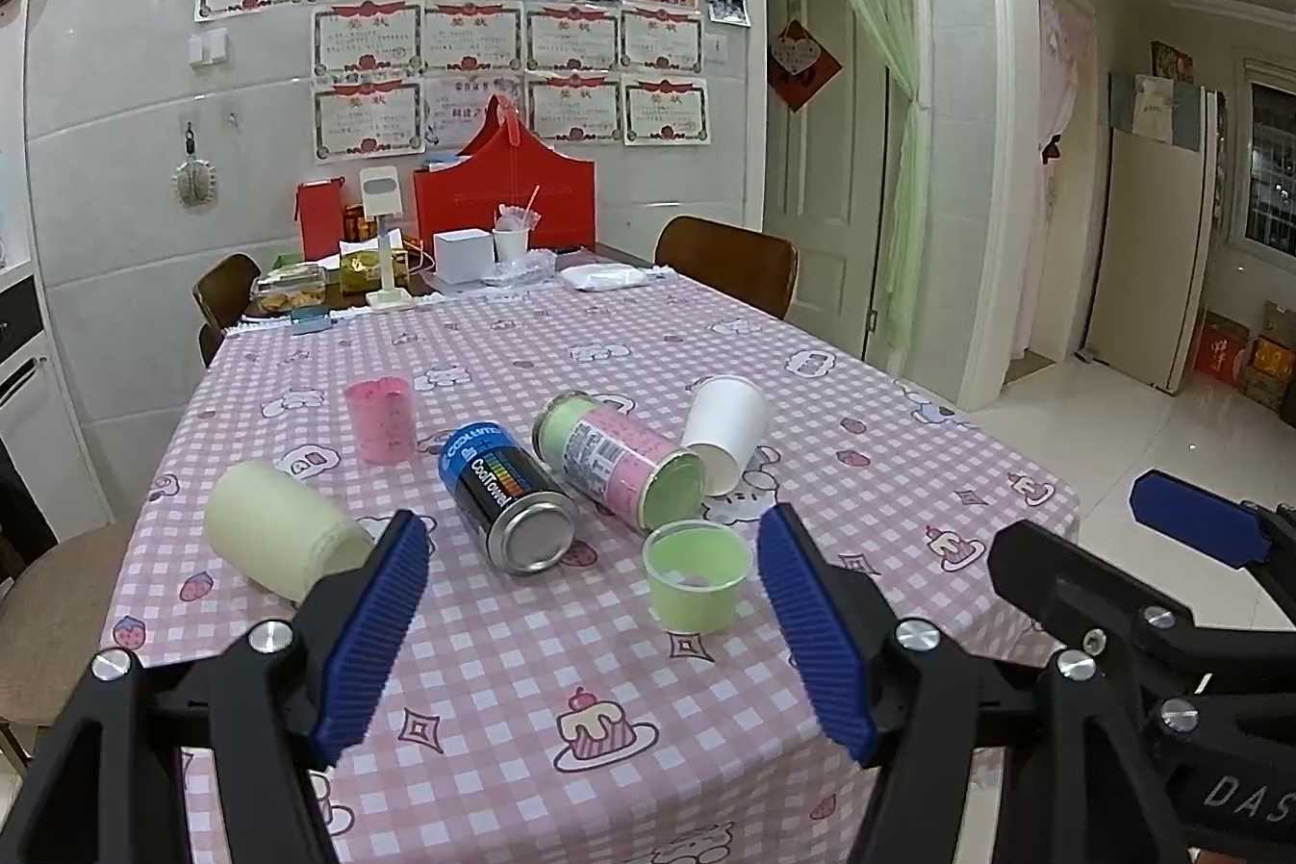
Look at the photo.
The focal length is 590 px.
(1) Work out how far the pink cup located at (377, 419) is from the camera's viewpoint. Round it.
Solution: Close to 48 centimeters.
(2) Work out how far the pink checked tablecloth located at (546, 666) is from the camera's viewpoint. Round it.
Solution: Close to 30 centimeters.
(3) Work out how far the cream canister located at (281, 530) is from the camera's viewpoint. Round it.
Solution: Close to 31 centimeters.
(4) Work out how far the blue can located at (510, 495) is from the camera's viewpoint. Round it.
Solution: Close to 36 centimeters.
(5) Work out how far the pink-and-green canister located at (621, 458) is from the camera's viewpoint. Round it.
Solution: Close to 40 centimeters.
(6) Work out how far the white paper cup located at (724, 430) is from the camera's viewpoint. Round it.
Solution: Close to 45 centimeters.
